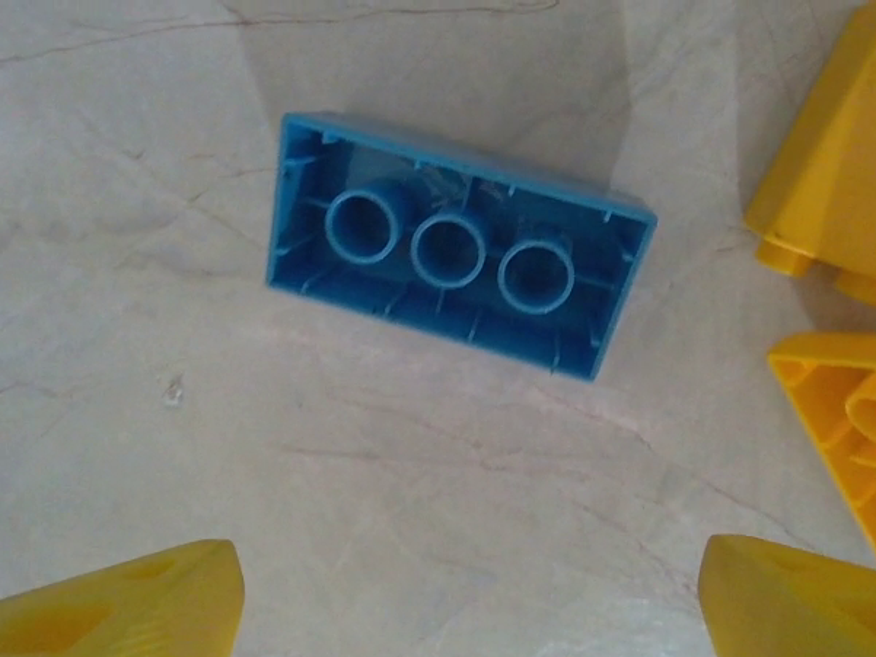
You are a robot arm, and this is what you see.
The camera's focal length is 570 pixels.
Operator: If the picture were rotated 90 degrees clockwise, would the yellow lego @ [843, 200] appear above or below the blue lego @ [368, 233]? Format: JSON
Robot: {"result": "below"}
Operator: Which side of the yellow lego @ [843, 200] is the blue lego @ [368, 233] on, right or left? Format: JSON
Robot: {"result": "left"}
